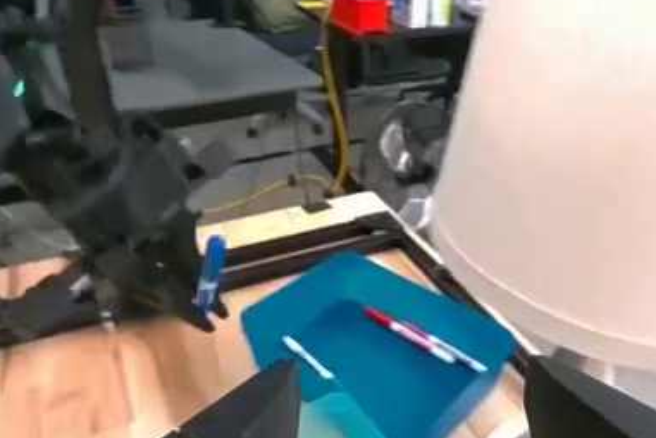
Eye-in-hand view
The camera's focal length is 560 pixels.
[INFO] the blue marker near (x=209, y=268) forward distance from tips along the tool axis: 11.2 inches.
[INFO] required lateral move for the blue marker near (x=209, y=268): Left.
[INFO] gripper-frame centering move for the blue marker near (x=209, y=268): Left by 4.9 inches and down by 3.0 inches.
